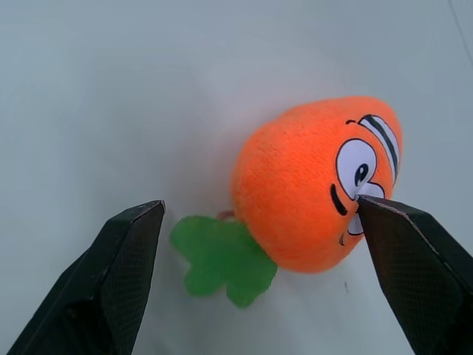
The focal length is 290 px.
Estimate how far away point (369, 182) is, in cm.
10.5
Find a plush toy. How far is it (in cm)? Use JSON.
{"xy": [329, 151], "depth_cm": 9.8}
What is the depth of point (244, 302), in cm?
11.8
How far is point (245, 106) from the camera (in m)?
0.132
